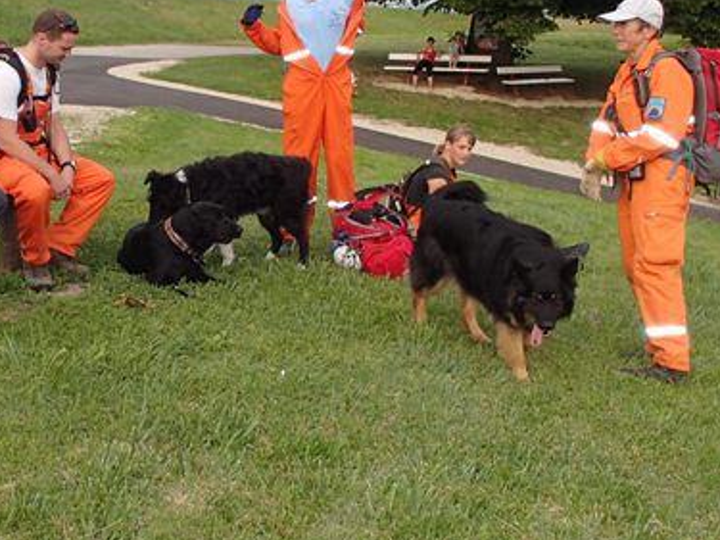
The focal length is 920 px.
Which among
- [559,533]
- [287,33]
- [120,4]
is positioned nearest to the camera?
[559,533]

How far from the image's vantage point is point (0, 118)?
204 inches

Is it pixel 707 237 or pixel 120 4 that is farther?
pixel 120 4

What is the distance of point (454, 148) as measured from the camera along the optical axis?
688 centimetres

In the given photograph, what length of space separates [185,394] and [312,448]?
72 cm

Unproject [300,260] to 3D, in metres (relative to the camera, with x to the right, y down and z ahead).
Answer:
(-0.45, -0.08, 6.82)

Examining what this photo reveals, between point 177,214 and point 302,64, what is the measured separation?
1.88 m

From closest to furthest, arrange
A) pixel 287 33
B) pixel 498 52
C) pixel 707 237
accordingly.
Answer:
pixel 287 33 → pixel 707 237 → pixel 498 52

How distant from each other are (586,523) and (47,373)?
8.28 feet

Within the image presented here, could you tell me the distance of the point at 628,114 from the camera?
5.45 meters

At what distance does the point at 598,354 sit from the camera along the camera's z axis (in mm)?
5939

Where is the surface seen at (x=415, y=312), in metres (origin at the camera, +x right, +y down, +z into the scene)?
(0.33, 0.25, 5.89)

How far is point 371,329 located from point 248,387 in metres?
1.22

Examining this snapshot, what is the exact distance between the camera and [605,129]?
5599 millimetres

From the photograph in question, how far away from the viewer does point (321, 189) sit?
1035 cm

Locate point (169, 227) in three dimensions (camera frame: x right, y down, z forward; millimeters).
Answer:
(-1228, -271, 5826)

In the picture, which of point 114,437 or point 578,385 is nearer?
point 114,437

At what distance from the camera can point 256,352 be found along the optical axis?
16.6ft

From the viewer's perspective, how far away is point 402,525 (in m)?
3.75

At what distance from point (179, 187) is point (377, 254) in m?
1.54

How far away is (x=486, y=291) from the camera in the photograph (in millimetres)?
5268

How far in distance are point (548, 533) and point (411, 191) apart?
3.60 m

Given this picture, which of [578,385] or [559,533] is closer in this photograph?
[559,533]
